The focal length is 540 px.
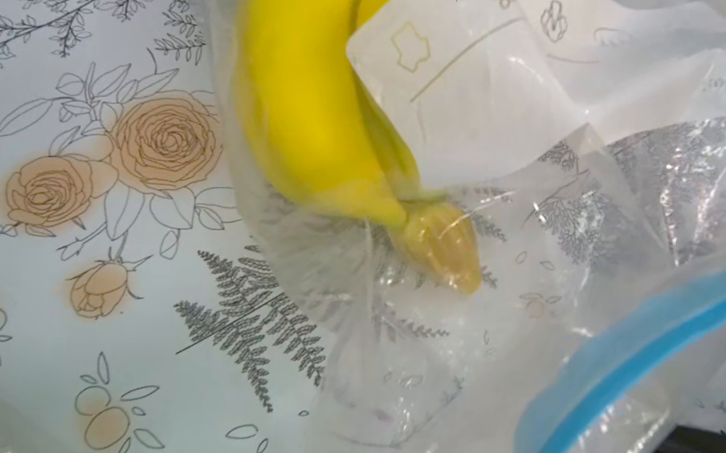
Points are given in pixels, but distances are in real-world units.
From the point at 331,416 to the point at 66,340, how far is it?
0.298ft

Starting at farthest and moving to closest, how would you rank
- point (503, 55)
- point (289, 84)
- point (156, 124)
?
1. point (156, 124)
2. point (289, 84)
3. point (503, 55)

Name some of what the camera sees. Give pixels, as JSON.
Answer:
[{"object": "zip-top bag", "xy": [673, 178]}]

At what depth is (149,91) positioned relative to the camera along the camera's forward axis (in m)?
0.243

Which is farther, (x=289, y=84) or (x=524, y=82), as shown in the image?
(x=289, y=84)

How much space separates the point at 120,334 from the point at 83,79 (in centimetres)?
9.7

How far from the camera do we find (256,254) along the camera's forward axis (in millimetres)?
223

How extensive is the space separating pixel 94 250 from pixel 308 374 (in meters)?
0.086

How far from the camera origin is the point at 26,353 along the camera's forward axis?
0.209 m

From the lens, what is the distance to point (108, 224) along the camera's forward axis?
225mm

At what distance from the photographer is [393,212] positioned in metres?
0.186

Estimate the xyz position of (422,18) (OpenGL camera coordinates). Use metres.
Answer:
(0.017, 0.054, -0.149)

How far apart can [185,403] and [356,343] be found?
0.059m

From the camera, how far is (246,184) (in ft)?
0.750

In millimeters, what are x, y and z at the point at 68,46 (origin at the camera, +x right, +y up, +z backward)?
(-111, 67, -248)

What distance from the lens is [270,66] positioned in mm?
177

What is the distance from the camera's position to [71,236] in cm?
22.3

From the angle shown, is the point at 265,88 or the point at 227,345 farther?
the point at 227,345
